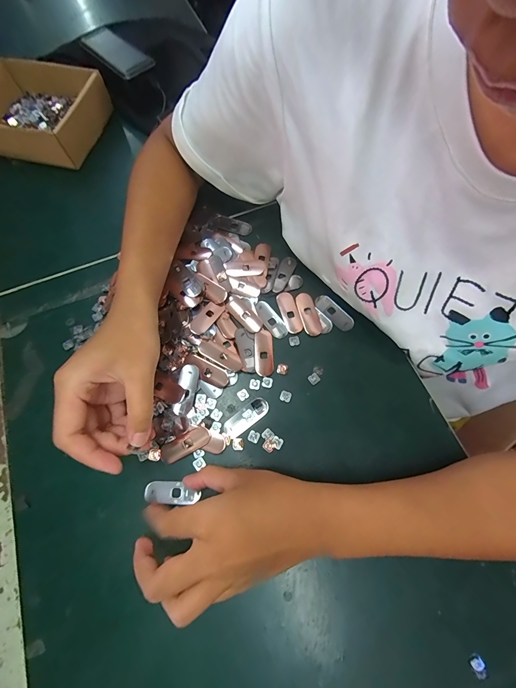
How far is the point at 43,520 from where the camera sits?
270 mm

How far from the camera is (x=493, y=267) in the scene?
0.216 m

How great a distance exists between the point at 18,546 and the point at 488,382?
1.573 feet

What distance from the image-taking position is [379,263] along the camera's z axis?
25.7 cm

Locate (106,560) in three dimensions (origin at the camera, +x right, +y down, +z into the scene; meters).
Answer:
(-0.130, 0.185, 0.262)

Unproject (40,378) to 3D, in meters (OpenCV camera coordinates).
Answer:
(-0.227, 0.036, 0.319)

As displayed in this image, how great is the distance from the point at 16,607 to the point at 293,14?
1.550ft

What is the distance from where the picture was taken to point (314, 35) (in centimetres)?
18.0

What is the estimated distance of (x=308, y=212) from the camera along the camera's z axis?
284 mm

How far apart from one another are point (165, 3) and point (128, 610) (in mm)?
1225

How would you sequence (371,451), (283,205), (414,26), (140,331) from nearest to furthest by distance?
1. (414,26)
2. (140,331)
3. (371,451)
4. (283,205)

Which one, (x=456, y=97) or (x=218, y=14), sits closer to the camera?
(x=456, y=97)

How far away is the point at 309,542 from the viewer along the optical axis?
0.214 metres

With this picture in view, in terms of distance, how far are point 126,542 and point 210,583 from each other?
99 millimetres

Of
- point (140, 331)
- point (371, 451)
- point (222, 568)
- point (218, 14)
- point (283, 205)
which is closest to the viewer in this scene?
point (222, 568)

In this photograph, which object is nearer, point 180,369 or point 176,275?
point 180,369

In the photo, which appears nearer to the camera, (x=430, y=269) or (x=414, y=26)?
(x=414, y=26)

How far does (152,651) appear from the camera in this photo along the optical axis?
24.1cm

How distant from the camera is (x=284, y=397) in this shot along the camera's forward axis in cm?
30.1

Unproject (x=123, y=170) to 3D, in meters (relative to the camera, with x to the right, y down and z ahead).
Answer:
(-0.200, -0.258, 0.455)

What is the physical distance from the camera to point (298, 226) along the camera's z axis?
1.022ft

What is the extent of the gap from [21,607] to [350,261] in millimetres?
397

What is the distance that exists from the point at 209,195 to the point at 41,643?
1.523ft
